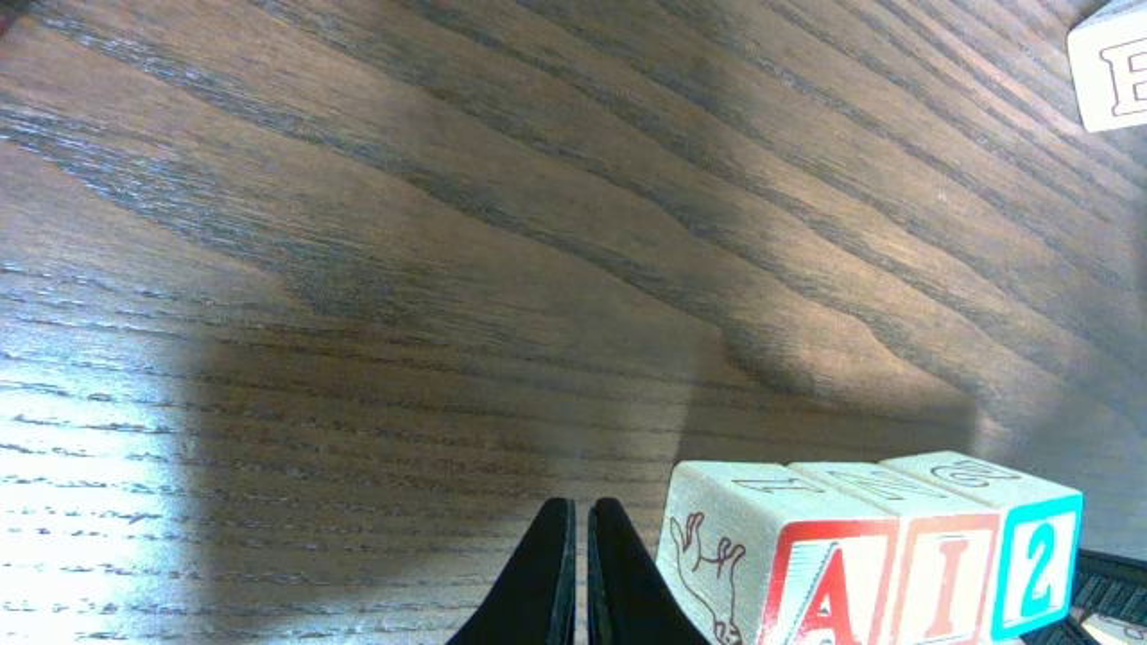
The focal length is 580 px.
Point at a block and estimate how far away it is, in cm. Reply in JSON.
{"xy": [775, 547], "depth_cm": 9.0}
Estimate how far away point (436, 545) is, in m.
0.099
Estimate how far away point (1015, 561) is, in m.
0.118
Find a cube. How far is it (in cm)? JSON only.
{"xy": [1108, 36], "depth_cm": 15.0}
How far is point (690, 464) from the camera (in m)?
0.115
